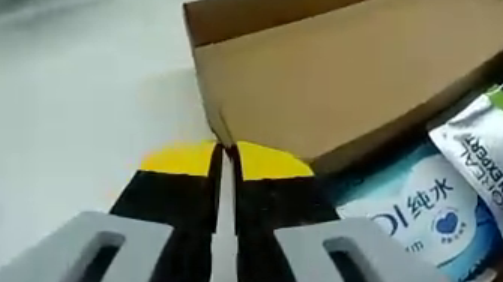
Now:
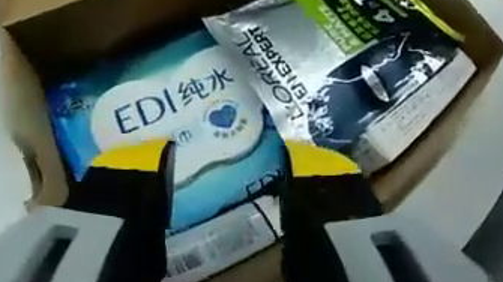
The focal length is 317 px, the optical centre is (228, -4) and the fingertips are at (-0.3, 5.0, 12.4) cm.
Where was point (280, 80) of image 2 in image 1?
[494, 184]
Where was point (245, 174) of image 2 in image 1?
[459, 268]
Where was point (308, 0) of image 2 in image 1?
out of view
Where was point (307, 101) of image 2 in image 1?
out of view
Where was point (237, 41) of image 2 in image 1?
[459, 152]
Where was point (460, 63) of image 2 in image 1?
out of view
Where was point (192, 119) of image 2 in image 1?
[422, 230]
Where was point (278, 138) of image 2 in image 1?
[489, 234]
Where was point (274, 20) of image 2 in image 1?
[482, 127]
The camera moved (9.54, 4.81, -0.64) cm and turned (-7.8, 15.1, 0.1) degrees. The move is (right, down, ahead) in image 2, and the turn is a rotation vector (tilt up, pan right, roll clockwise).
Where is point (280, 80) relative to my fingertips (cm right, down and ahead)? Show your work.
In image 1: (494, 184)
Lens distortion: too large to triangulate
Depth by eye ≈ 16.9 cm
Right of the camera = (x - centre x) * depth / focal length = (280 - 228) * 16.9 / 317 = 2.8 cm
Down from the camera = (y - centre y) * depth / focal length = (80 - (-4)) * 16.9 / 317 = 4.5 cm
From the fingertips = (right, down, depth) - fingertips = (2.8, 4.5, 16.9) - (-0.3, 5.0, 12.4) = (3.1, -0.5, 4.5) cm
Would the fingertips close on that exact spot? no
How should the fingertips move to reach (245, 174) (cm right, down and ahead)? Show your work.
In image 1: (459, 268)
Lens distortion: too large to triangulate
Depth by eye ≈ 15.1 cm
Right of the camera ≈ 0.9 cm
Down from the camera ≈ 9.6 cm
From the fingertips = (right, down, depth) - fingertips = (0.9, 9.6, 15.1) - (-0.3, 5.0, 12.4) = (1.2, 4.6, 2.7) cm
Would the fingertips close on that exact spot? no
